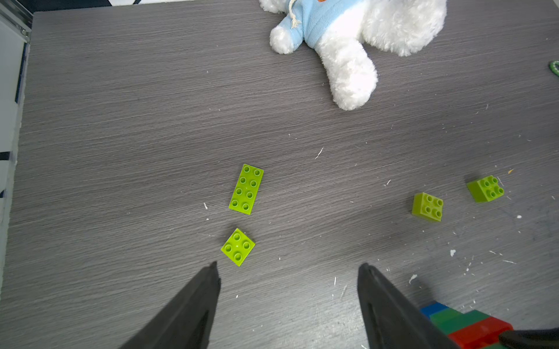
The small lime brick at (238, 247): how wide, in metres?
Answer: Maybe 0.031 m.
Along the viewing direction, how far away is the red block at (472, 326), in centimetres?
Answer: Maybe 20.9 cm.
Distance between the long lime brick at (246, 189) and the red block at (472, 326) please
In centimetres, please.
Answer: Approximately 29.5 cm.
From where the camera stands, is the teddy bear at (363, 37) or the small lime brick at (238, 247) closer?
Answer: Going with the small lime brick.
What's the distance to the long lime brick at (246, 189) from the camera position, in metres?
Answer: About 0.279 m.
